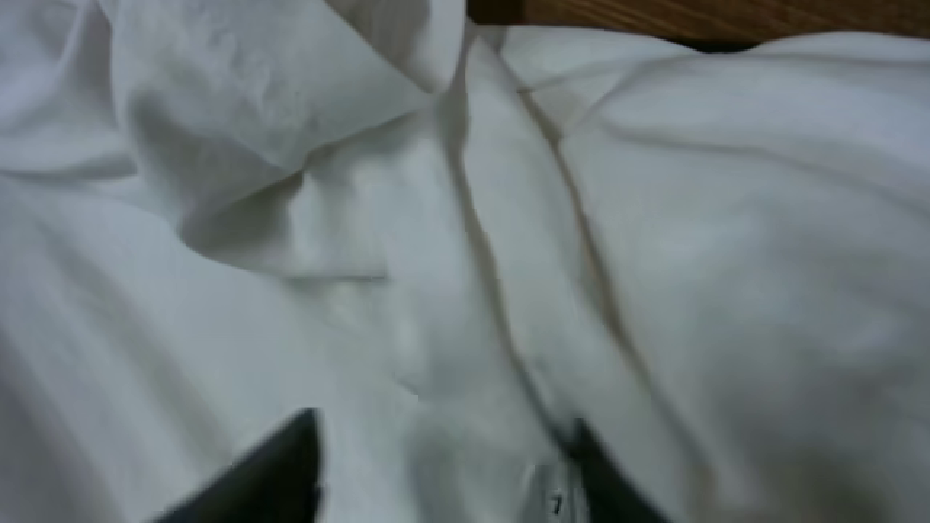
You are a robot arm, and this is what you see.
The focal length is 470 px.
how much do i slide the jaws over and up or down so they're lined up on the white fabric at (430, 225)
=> left 7 mm, then up 31 mm
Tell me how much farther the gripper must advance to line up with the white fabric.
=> 36 mm
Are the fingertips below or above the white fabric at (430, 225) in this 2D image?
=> below
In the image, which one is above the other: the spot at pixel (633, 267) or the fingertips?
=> the spot at pixel (633, 267)
